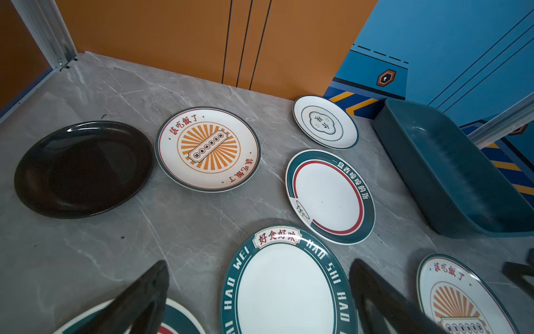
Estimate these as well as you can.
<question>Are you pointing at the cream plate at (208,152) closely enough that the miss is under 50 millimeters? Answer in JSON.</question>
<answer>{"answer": false}</answer>
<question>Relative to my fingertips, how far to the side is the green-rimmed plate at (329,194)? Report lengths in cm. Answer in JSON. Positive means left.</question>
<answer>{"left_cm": -13.4}</answer>
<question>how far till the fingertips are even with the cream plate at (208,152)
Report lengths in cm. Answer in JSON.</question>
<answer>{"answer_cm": 24.6}</answer>
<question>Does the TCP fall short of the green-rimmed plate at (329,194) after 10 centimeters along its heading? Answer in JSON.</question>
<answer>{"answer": true}</answer>
